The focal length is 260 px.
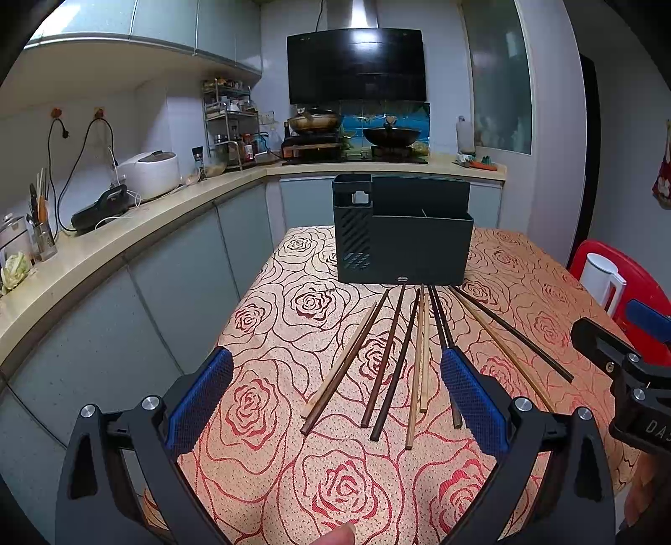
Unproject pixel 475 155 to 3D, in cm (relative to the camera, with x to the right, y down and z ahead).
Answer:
(89.2, -78.0, 133.4)

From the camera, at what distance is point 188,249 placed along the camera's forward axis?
2.328ft

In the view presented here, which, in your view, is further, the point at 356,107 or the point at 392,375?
the point at 356,107

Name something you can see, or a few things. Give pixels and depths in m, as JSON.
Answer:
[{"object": "rose-patterned tablecloth", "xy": [269, 319], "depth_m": 0.351}, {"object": "kitchen counter", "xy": [126, 243], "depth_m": 0.453}, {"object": "dark utensil holder", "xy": [403, 235], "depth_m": 0.365}, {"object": "rice cooker", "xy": [149, 174], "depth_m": 0.781}]

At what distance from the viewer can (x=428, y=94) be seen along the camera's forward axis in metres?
1.28

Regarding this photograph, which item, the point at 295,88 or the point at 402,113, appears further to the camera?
the point at 402,113

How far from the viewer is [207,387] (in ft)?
0.28

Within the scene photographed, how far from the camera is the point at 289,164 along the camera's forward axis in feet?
4.09

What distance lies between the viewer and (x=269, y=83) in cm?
137.6

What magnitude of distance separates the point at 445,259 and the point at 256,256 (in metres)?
0.99

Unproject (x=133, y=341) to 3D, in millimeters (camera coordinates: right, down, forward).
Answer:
(-500, 156, 483)

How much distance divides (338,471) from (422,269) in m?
0.31

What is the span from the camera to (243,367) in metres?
0.28

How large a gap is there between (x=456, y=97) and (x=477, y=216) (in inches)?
35.17

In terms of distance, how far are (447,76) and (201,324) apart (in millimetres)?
1941

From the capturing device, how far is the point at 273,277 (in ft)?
1.48

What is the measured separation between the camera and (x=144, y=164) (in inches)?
29.49

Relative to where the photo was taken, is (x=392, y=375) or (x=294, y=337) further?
(x=294, y=337)
